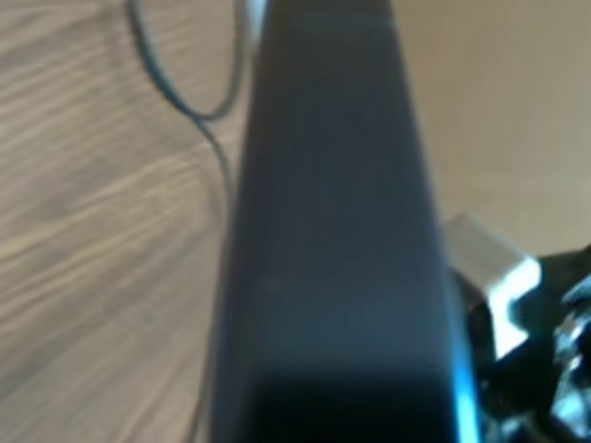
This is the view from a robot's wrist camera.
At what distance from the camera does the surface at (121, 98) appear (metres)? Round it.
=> About 0.48 m.
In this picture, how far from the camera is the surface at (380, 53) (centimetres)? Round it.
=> About 7 cm.
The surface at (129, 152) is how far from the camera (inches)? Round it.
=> About 19 in.
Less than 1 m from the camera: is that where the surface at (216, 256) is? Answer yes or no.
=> Yes.
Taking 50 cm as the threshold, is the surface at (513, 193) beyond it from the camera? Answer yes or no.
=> Yes.
